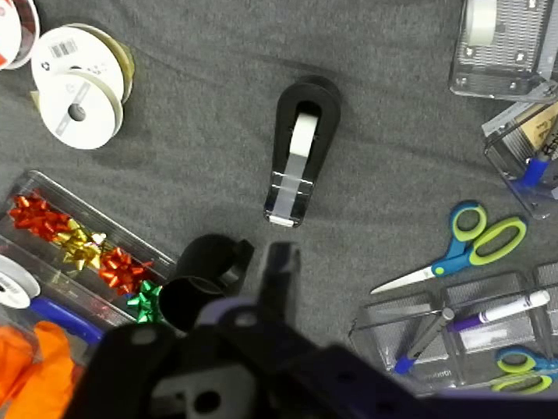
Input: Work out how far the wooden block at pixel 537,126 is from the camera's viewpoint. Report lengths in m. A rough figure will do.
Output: The wooden block at pixel 537,126 sits about 0.56 meters away.
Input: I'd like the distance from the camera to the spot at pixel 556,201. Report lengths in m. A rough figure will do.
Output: The depth is 0.61 meters.
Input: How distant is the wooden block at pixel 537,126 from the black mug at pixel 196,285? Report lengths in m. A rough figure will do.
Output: Straight line: 0.40 meters.
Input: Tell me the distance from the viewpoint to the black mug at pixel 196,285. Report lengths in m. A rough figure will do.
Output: Depth: 0.63 meters.
